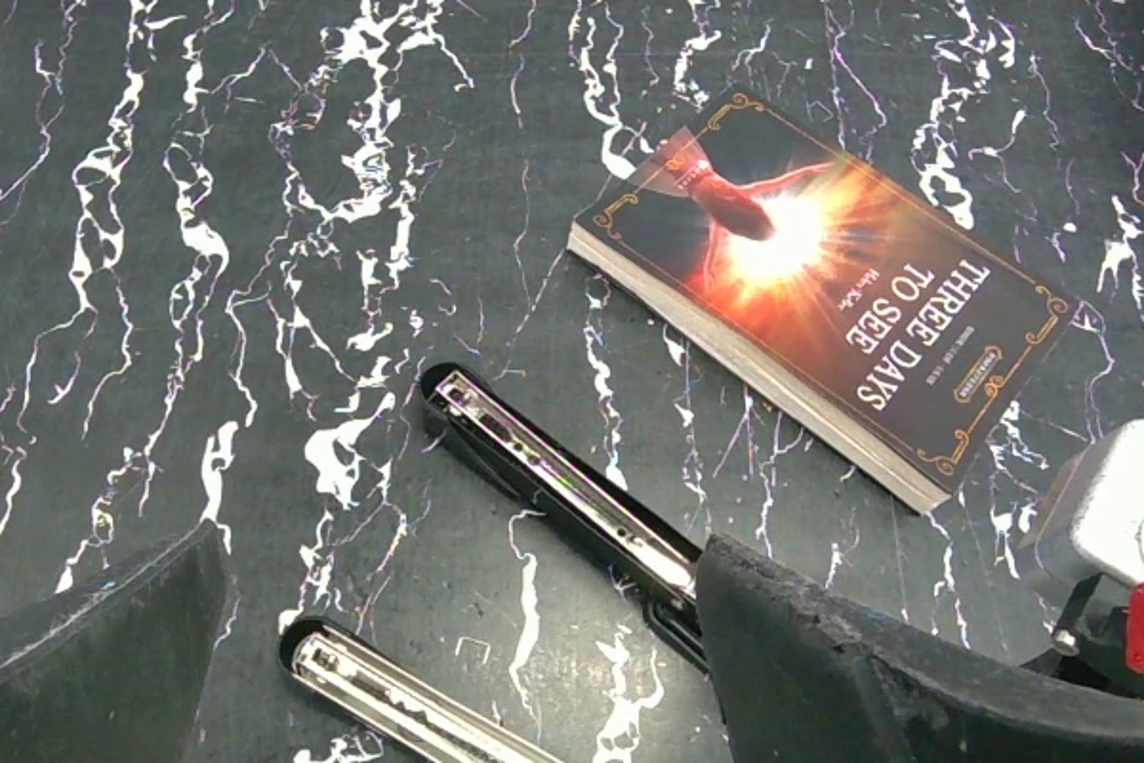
The camera sees the book at a depth of 40.0 centimeters.
The longest side of the book is approximately 20.9 centimeters.
